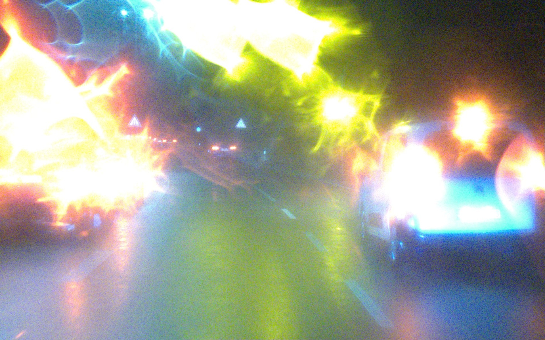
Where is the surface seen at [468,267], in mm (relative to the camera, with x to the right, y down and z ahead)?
(2212, 1127, 10884)

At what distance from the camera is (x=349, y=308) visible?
905 cm

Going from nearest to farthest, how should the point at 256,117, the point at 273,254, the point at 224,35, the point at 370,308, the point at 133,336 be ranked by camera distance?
the point at 133,336
the point at 370,308
the point at 273,254
the point at 224,35
the point at 256,117

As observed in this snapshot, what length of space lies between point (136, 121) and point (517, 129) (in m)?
48.5

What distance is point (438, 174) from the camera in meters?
11.0

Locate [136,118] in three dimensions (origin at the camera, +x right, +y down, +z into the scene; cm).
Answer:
(-807, -287, 5830)

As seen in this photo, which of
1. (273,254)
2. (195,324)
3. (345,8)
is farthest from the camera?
(345,8)

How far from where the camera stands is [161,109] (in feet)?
192

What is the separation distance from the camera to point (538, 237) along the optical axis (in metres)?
10.9

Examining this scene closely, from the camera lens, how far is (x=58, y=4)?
29243mm

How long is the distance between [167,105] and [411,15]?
23857 mm

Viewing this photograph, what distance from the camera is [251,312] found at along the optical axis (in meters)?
8.93

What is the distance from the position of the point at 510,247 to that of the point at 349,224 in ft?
5.98

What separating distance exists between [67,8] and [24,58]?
6.44 ft

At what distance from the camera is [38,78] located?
96.4 ft

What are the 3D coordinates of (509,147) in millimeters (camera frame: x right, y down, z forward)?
(2717, -218, 11044)

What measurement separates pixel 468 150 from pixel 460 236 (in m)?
0.97

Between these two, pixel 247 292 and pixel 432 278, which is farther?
pixel 432 278

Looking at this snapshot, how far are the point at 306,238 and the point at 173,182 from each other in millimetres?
43179

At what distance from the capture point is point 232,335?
25.5 ft

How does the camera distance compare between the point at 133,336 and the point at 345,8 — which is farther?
the point at 345,8

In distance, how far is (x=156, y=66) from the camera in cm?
5811

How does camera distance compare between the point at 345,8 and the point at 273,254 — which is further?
the point at 345,8
